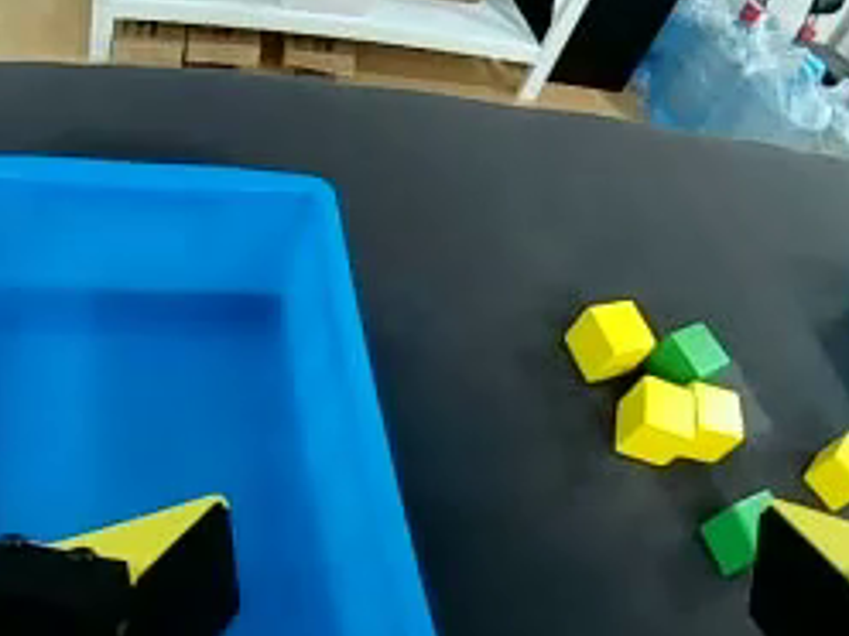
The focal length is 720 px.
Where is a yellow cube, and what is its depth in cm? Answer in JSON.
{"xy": [607, 336], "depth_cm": 36.3}
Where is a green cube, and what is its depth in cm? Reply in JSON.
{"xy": [689, 353], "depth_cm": 37.7}
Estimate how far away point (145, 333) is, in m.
0.28
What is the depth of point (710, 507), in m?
0.35
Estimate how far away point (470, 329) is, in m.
0.37
